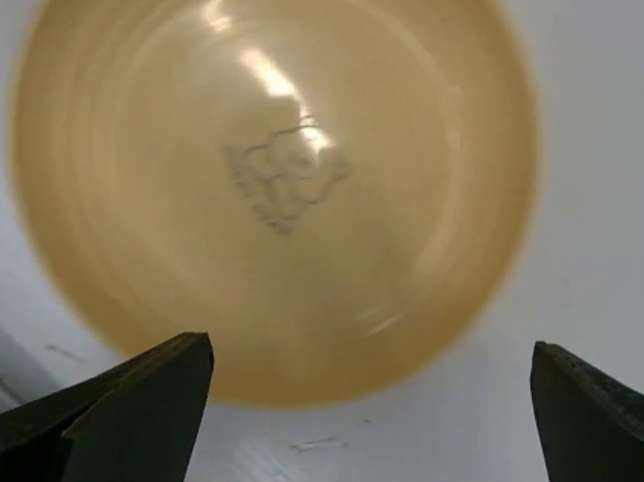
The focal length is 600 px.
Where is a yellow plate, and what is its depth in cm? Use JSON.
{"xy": [275, 111], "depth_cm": 24.0}
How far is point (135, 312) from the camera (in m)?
0.239
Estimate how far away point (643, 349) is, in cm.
31.1
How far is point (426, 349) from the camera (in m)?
0.265
